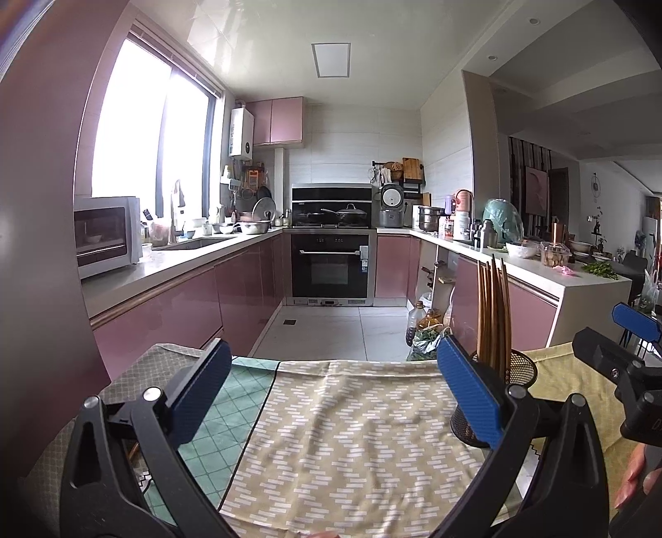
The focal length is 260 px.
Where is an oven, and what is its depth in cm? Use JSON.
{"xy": [332, 260], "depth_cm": 249.8}
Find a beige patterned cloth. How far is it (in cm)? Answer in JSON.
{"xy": [352, 449], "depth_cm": 23.4}
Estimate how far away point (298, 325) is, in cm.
216.8
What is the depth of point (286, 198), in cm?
287.7
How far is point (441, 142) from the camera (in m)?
2.152
